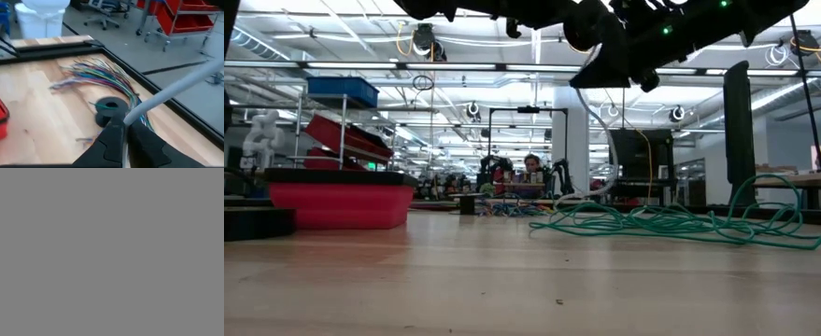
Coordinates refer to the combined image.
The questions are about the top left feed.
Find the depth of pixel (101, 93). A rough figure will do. 0.5 meters.
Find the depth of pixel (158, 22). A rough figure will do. 3.4 meters.
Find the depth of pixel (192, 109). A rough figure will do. 1.8 meters.
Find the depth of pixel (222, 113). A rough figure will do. 1.8 meters.
